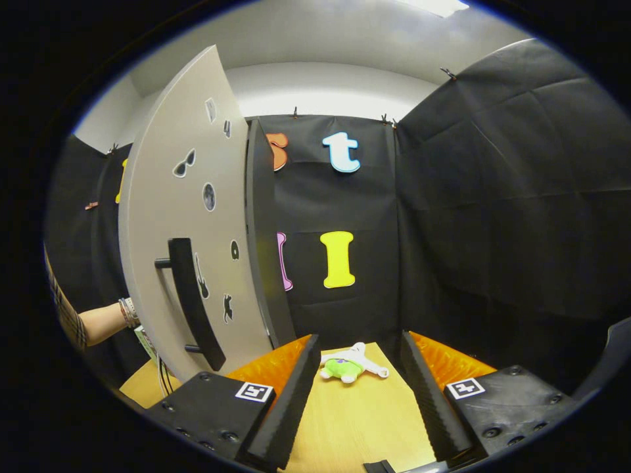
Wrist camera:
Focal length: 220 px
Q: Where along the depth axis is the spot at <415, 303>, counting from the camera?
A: About 34.6 inches.
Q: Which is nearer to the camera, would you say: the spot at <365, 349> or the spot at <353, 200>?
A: The spot at <365, 349>.
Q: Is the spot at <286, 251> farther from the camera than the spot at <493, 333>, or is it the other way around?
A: The spot at <286, 251>.
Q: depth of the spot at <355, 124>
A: About 40.3 inches.
